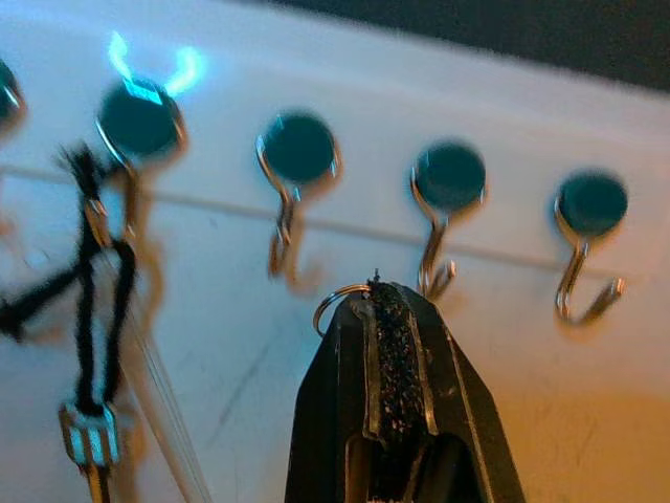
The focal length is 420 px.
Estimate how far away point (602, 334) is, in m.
0.124
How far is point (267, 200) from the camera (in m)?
0.115
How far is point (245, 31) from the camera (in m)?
0.111
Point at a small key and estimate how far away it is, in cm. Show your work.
Position in the image: (89, 435)
Edges: (68, 455), (119, 448)
Size in the image = sqrt((119 - 68)^2 + (455 - 448)^2) = 51 px
Physical size: about 1.5 cm
Depth = focal length * physical size / size in the image = 420 * 1.5 / 51 = 12.4 cm
